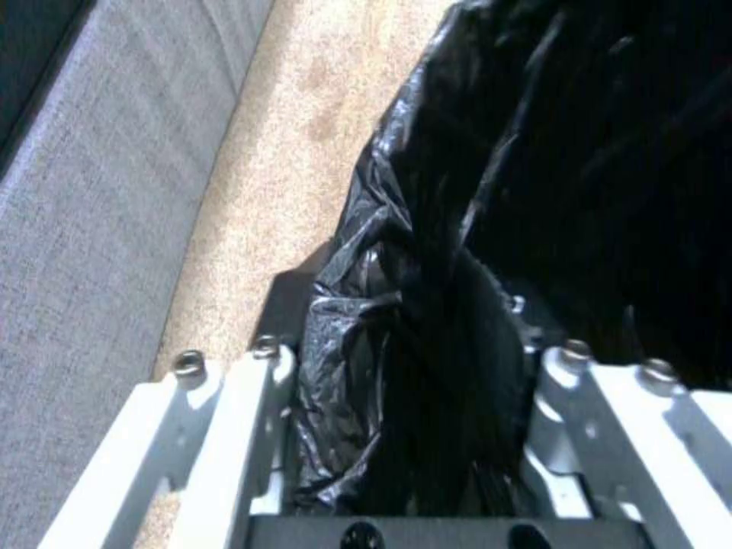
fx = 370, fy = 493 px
- What's the camera's distance to the surface at (30, 521)?
[A] 277 millimetres
[B] 84 millimetres
[C] 46 millimetres
[D] 152 millimetres
- A
- Depth of the surface at (287, 127) from the viewer?
[A] 1222 millimetres
[B] 296 millimetres
[C] 762 millimetres
[D] 475 millimetres
- D
- Depth check: which is nearer the camera, the surface at (45, 136) or the surface at (255, 62)?
[A] the surface at (45, 136)
[B] the surface at (255, 62)
- A
